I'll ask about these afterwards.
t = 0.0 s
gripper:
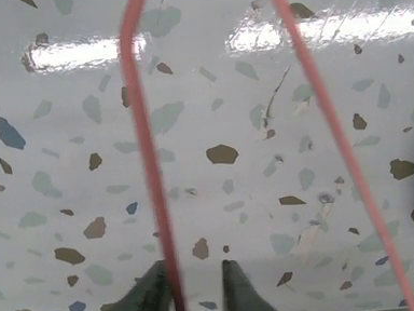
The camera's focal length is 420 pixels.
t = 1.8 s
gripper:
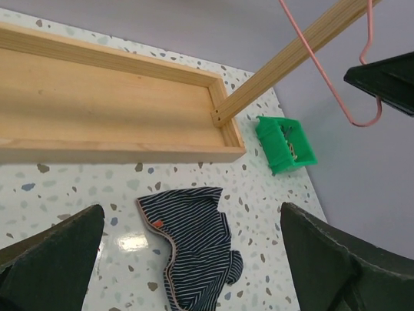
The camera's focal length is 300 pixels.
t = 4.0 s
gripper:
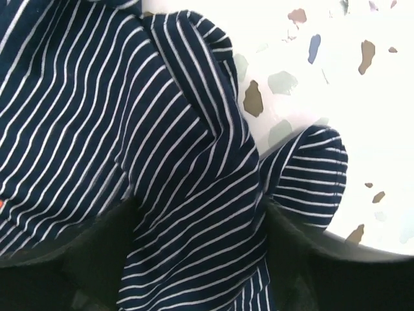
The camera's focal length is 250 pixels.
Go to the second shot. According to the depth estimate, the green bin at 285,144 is 80 centimetres from the camera.
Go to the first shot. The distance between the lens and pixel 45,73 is 23 centimetres.
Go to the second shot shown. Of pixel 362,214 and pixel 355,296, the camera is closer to pixel 355,296.
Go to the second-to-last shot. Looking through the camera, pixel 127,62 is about 65 centimetres away.
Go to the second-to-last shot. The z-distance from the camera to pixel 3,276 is 7 centimetres.
